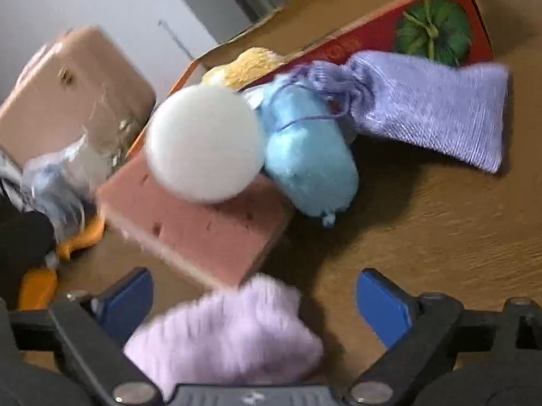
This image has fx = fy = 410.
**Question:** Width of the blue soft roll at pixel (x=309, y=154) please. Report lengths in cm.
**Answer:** ~4.4 centimetres

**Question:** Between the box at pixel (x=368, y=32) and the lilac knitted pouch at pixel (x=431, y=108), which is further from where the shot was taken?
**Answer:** The box

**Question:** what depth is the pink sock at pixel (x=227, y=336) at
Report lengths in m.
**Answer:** ~0.181 metres

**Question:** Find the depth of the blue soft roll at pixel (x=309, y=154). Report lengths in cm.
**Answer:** ~19.5 centimetres

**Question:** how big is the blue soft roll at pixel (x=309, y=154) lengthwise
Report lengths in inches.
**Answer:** ~3.2 inches

